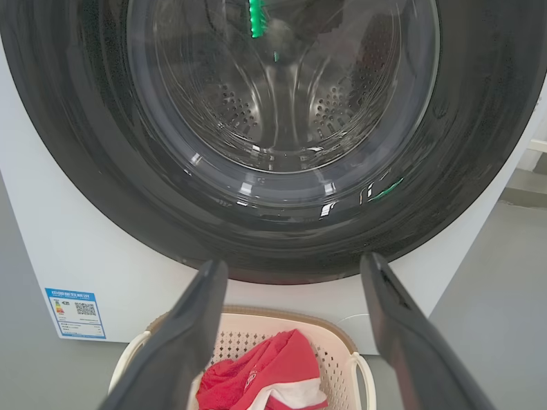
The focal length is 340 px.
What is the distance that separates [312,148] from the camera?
385 mm

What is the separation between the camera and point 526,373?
57.2 cm

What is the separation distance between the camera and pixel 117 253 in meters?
0.428

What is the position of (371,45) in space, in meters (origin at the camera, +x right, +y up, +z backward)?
(0.093, 0.152, -0.314)

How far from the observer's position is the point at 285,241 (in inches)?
15.08

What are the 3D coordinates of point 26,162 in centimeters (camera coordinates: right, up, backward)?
(-24.8, 4.3, -35.6)

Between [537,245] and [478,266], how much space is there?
29.6cm

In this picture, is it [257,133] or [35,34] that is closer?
[35,34]

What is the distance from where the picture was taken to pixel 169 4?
0.985 ft

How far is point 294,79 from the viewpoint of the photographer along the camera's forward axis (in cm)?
34.5

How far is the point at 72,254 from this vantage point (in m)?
0.430

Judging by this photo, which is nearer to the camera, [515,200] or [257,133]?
[257,133]

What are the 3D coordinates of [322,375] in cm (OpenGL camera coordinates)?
(7.1, -24.7, -48.3)

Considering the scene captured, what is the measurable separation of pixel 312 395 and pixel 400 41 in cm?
40.8

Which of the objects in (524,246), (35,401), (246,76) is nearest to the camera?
(246,76)

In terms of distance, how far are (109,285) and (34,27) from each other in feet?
1.030

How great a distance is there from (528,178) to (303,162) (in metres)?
1.236

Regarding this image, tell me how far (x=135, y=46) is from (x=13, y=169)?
18.4 centimetres

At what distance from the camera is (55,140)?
317 millimetres

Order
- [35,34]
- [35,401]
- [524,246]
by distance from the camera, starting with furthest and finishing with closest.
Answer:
[524,246]
[35,401]
[35,34]

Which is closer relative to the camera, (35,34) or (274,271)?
(35,34)

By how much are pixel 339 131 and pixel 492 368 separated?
541 mm

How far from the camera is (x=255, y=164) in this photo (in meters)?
0.393
